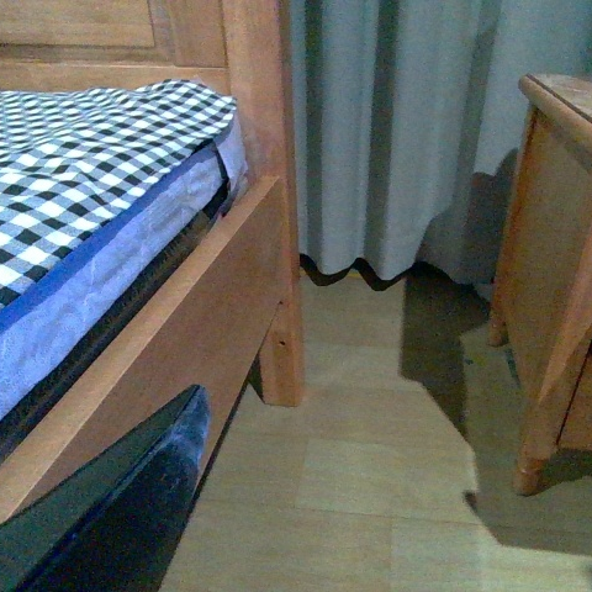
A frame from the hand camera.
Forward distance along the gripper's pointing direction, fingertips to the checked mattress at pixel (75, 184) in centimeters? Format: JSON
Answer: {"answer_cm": 22.4}
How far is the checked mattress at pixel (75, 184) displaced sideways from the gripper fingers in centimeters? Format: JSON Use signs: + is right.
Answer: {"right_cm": -18.5}
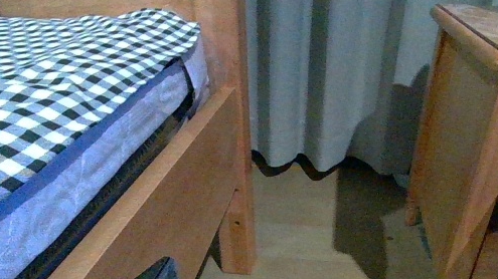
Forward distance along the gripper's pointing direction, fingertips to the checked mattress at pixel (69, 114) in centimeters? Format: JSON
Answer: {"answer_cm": 20.2}
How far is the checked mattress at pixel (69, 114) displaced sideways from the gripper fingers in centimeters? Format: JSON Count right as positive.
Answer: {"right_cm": -17.6}
